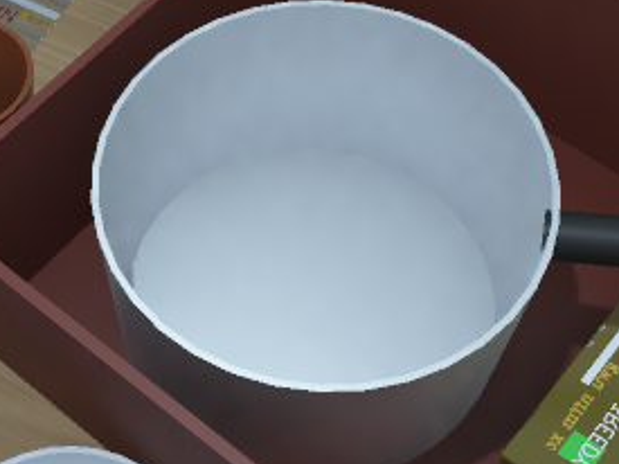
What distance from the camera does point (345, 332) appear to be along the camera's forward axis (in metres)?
0.599

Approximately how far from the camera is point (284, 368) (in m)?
0.586

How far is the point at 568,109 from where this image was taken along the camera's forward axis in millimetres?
652

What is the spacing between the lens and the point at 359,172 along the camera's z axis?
0.650m

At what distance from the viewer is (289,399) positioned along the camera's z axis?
0.471 meters

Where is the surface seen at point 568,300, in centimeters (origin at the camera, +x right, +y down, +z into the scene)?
(13.2, 3.5, 62.0)

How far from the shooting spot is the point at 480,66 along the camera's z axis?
0.553 metres

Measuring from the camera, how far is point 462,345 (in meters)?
0.598

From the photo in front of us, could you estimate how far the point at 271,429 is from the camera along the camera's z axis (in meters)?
0.503

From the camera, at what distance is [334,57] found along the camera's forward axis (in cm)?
59.3
